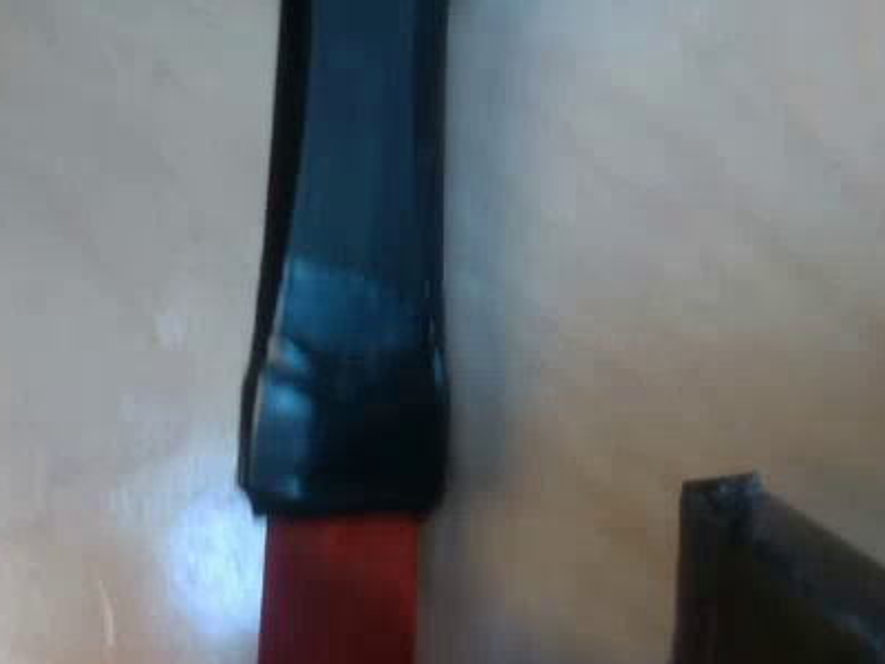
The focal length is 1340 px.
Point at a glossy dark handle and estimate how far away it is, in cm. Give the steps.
Location: (343, 384)
Opposite edges: (271, 207), (443, 210)
Size in the image = sqrt((443 - 271)^2 + (210 - 207)^2) = 172 px
True size: about 2.1 cm
Depth = focal length * true size / size in the image = 1340 * 2.1 / 172 = 16.4 cm
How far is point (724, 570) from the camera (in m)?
0.10
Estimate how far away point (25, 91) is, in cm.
18.9
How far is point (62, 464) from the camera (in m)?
0.18
